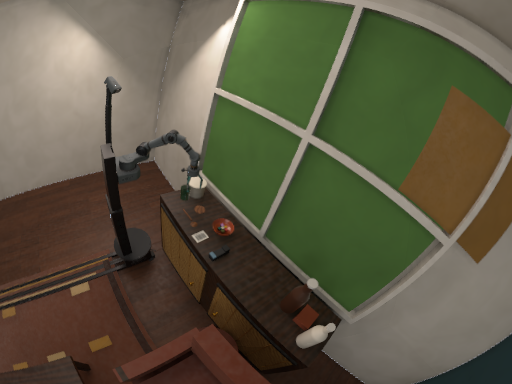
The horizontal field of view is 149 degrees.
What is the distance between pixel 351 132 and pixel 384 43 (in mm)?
596

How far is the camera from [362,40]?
785 millimetres

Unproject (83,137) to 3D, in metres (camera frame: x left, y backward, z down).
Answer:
(2.736, -2.189, -0.864)

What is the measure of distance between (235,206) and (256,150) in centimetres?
63.0

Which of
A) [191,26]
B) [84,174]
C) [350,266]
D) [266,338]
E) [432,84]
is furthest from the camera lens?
[84,174]

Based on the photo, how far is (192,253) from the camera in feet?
4.551

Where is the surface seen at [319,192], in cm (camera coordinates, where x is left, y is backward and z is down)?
(-42.3, -126.6, 0.3)

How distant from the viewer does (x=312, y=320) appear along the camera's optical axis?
42.52 inches

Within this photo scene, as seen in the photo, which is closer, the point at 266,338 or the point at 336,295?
the point at 266,338

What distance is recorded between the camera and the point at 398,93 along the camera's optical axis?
76.4 centimetres

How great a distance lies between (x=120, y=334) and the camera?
115.6 centimetres

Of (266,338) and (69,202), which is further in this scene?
(69,202)

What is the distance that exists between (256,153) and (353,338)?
1.921 meters

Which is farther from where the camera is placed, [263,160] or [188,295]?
[188,295]

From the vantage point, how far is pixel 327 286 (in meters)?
1.369

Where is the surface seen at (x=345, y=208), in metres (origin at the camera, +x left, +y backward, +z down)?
(-0.568, -1.158, 0.105)

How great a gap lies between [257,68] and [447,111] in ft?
4.408

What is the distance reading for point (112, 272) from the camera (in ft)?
5.241

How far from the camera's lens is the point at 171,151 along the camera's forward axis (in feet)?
9.307

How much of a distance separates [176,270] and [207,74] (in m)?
2.154

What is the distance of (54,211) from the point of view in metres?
1.752

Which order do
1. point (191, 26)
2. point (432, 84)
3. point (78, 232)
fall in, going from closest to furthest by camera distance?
point (432, 84), point (78, 232), point (191, 26)

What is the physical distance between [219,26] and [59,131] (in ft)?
8.933
